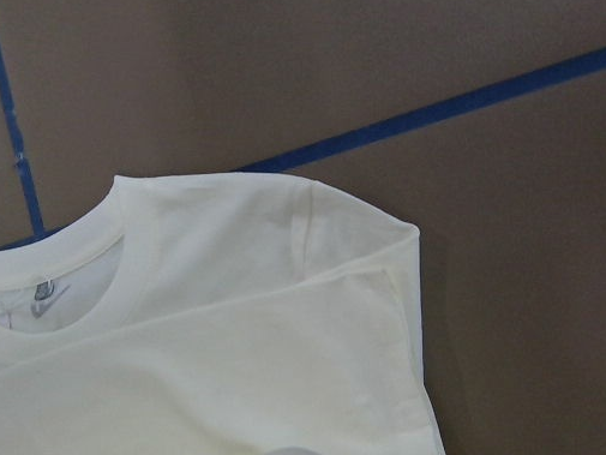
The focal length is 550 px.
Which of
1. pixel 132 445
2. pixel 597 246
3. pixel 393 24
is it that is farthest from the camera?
pixel 132 445

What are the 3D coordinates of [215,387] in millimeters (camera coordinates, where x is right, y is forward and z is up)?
(-54, 344, -98)

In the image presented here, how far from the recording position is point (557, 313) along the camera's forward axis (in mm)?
287

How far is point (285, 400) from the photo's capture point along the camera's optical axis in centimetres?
33.3

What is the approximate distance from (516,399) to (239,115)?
8.74 inches

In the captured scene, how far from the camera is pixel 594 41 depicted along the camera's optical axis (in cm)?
27.6

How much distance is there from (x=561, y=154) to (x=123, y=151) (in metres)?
0.261

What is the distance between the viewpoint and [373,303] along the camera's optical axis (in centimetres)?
31.4

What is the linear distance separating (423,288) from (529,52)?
13.6 cm

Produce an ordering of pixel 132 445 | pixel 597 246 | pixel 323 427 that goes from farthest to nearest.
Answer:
1. pixel 132 445
2. pixel 323 427
3. pixel 597 246

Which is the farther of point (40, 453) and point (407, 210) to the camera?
point (40, 453)

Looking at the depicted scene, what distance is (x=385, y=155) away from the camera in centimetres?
31.0

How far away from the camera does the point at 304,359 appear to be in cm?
32.9

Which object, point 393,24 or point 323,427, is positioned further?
point 323,427

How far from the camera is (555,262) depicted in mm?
286

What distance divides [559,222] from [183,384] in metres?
0.238

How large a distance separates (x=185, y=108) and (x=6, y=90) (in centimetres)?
14.4

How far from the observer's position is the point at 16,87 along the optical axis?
1.265 ft

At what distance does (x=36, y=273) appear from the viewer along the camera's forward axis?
38.1 centimetres

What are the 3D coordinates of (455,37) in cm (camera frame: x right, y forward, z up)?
(8.2, 29.6, 10.2)

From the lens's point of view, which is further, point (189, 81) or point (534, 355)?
point (189, 81)

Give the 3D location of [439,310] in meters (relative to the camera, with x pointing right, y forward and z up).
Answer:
(0.074, 0.305, -0.045)

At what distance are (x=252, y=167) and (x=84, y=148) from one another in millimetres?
123
